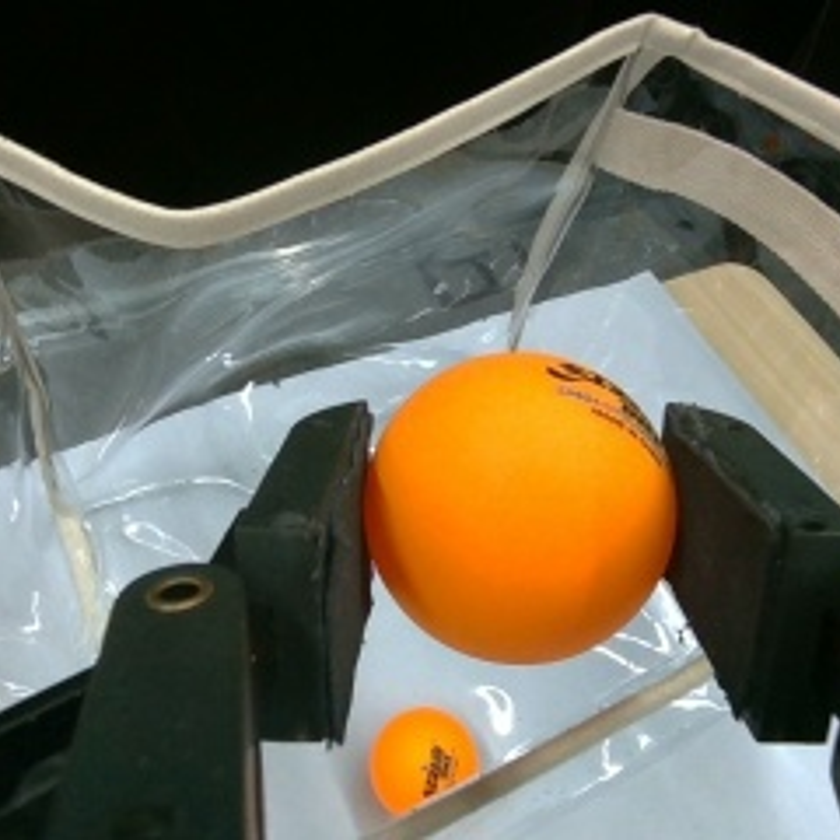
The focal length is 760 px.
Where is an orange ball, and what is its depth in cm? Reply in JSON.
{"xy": [519, 502], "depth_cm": 7.7}
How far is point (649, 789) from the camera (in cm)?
30.9
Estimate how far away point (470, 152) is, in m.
0.23
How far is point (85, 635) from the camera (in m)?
0.31
